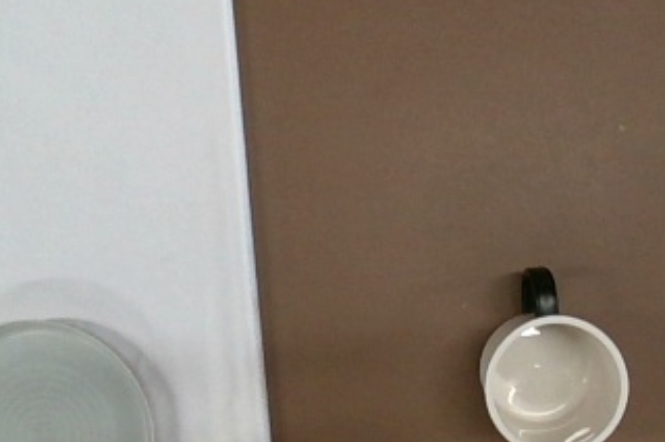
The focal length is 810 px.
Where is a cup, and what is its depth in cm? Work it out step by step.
Pixel: (551, 372)
Opposite edges: (502, 326), (604, 441)
Apparent span = sqrt((604 - 502)^2 + (441 - 326)^2) = 154 px
True span ≈ 11.0 cm
Depth = focal length * true span / apparent span = 810 * 11.0 / 154 = 57.9 cm
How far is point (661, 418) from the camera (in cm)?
61.5
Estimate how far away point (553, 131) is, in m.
0.603
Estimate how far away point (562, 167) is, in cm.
60.5
